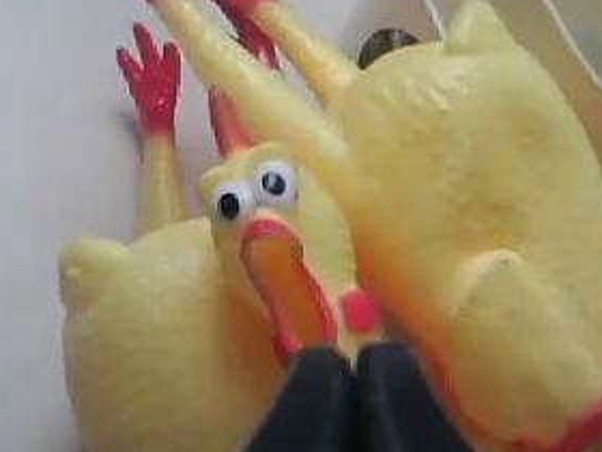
The spot at <370, 117> is how far from the camera? Answer in a sentence.
The z-distance from the camera to the spot at <370, 117> is 29.0 centimetres.
How far back from the lens is the spot at <222, 328>? Answer in a sentence.
The depth of the spot at <222, 328> is 28.4 centimetres.
Determine the distance from the spot at <495, 382> to the spot at <119, 287>. Answer in a sentence.
distance from the spot at <495, 382> to the spot at <119, 287> is roughly 10.4 centimetres
Where along the depth axis is the spot at <495, 382>, counting from the camera? Answer in a sentence.
The spot at <495, 382> is at a depth of 28.0 centimetres.
Give me the depth of the spot at <450, 252>. Answer in a sentence.
Looking through the camera, the spot at <450, 252> is about 28.1 centimetres away.
